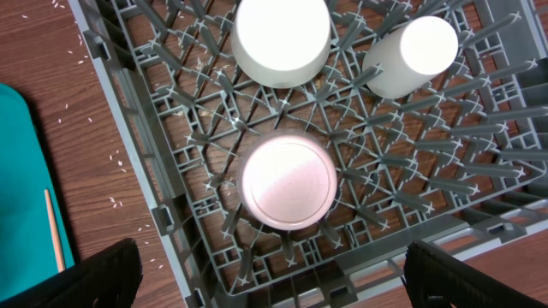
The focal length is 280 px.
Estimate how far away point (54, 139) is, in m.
0.372
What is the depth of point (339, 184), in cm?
36.4
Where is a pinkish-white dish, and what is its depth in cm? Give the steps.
Position in the image: (290, 181)
Opposite edges: (252, 145), (323, 216)
Apparent size = sqrt((323 - 252)^2 + (216 - 145)^2) = 100 px
Real size ≈ 10.3 cm
Depth = focal length * real size / apparent size = 280 * 10.3 / 100 = 28.8 cm
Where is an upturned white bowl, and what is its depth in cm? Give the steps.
Position in the image: (282, 38)
Opposite edges: (231, 44), (330, 44)
Apparent size = 330 - 231 = 99 px
Real size ≈ 10.5 cm
Depth = focal length * real size / apparent size = 280 * 10.5 / 99 = 29.7 cm
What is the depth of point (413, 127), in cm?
37.5
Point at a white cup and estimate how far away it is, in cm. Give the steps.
Position in the image: (411, 55)
Opposite edges: (394, 30), (425, 82)
Apparent size = sqrt((425 - 394)^2 + (82 - 30)^2) = 61 px
Real size ≈ 6.1 cm
Depth = focal length * real size / apparent size = 280 * 6.1 / 61 = 28.0 cm
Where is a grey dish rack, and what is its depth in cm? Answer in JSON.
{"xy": [163, 197], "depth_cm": 29.9}
